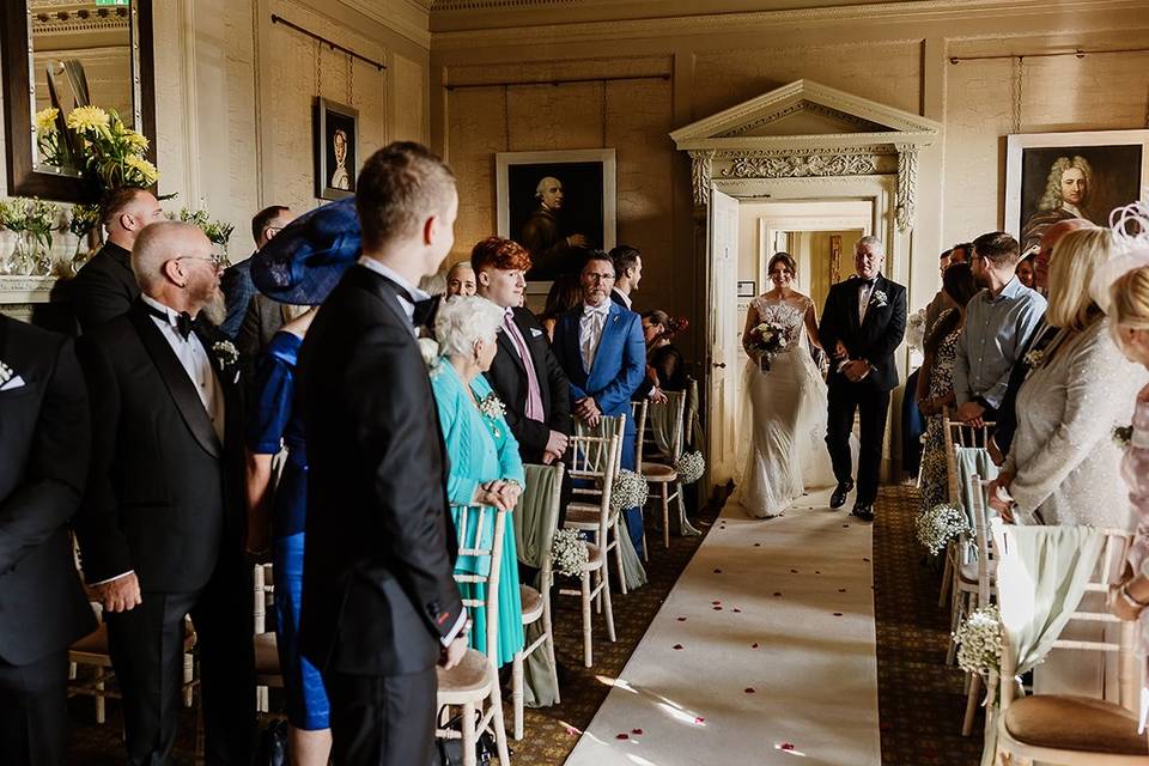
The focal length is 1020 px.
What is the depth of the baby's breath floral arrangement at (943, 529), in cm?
422.3
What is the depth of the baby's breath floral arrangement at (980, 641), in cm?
296.5
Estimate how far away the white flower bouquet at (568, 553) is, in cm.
405.1
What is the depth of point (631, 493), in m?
5.094
